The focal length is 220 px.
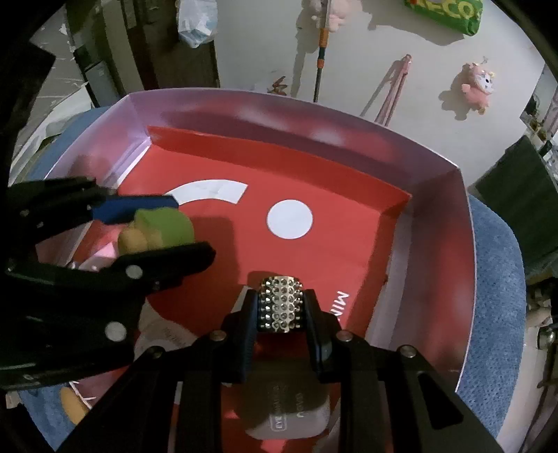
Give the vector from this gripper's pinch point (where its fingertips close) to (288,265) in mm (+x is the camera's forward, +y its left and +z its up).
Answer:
(11, -5, 21)

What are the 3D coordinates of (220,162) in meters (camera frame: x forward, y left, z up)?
(0.177, 0.052, 0.070)

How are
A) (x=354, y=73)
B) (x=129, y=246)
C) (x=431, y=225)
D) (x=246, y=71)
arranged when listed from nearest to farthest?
1. (x=129, y=246)
2. (x=431, y=225)
3. (x=354, y=73)
4. (x=246, y=71)

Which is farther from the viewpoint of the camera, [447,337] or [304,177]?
[304,177]

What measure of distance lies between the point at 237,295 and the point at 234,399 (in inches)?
2.72

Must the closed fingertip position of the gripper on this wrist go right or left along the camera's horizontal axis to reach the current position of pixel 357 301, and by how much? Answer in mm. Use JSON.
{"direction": "right", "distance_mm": 49}

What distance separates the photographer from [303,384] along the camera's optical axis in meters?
0.091

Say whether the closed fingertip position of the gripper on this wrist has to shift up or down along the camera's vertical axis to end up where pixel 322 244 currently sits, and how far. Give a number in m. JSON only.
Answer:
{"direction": "up", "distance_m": 0.034}

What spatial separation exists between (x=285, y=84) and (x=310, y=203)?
48.09 inches

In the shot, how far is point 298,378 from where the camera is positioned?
9.2 centimetres

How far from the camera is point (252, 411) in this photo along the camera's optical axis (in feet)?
0.280

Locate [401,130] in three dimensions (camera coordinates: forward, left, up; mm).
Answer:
(932, -676, 620)

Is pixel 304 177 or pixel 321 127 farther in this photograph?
pixel 304 177

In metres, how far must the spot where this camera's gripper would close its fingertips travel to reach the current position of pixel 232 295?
0.032

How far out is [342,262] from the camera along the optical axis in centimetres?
13.9

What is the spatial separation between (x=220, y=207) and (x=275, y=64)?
4.001 ft

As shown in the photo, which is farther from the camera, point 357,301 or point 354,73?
point 354,73

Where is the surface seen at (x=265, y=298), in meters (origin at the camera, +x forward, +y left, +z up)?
(0.110, 0.007, -0.030)

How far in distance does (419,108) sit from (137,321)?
4.136 feet

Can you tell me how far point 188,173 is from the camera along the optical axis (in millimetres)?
175

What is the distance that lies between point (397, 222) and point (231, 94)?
6.25 inches

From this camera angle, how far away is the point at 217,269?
14.0 cm

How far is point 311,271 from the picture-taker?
0.138 m

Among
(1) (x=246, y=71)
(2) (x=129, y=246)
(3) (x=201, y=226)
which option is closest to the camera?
(2) (x=129, y=246)

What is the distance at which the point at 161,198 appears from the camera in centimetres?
12.2

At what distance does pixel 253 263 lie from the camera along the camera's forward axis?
14.2 cm

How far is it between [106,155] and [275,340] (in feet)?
0.818
